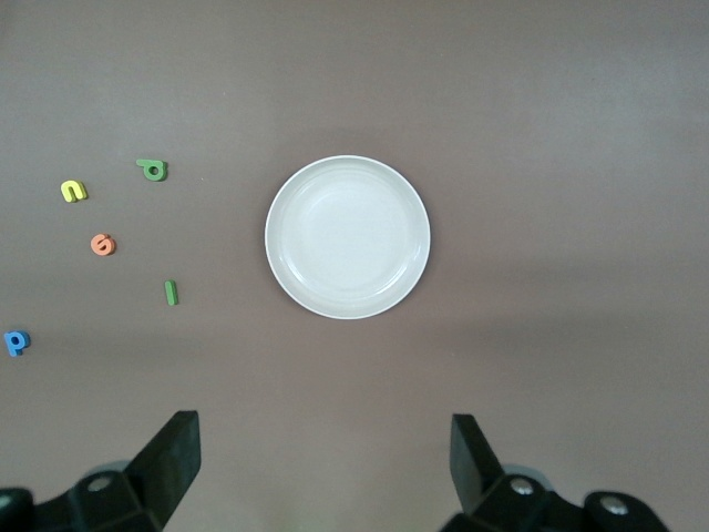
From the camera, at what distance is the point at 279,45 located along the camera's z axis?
0.491 m

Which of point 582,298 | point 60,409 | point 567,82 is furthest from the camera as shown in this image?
point 60,409

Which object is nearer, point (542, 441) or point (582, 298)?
point (582, 298)

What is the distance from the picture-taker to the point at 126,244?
54.1cm

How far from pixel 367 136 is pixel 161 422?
477 millimetres

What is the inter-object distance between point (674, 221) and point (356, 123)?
41.4 cm

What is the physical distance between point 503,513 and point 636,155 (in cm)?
55.4

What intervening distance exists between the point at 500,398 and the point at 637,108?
400 millimetres

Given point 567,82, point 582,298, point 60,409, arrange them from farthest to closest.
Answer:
1. point 60,409
2. point 582,298
3. point 567,82

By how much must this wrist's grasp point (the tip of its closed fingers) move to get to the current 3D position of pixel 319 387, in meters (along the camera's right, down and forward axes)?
(-0.040, 0.102, 0.417)

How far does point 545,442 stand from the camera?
59.5 cm

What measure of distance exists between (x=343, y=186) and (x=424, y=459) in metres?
0.393

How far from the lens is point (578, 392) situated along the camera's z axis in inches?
22.80

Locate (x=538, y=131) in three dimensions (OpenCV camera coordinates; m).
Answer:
(0.217, -0.163, 0.510)

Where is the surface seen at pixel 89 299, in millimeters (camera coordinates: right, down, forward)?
(-351, 42, 557)

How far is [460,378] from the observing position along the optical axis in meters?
0.576

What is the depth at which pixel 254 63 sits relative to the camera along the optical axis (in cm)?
49.6

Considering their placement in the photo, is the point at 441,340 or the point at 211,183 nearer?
the point at 211,183

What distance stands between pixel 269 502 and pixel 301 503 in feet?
0.154

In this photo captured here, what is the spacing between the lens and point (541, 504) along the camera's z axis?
0.098 m

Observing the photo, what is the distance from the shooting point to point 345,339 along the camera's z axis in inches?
22.28

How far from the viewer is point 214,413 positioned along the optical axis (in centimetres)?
59.1

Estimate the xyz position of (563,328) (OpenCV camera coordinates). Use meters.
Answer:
(0.271, 0.080, 0.560)

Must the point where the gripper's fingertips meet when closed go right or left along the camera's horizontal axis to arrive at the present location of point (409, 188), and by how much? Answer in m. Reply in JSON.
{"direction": "right", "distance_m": 0.071}

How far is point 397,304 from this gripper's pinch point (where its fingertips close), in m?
0.396

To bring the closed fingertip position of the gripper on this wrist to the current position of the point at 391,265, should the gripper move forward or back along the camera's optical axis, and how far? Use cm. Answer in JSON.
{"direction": "forward", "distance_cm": 37.5}

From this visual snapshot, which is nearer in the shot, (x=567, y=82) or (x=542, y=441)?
(x=567, y=82)
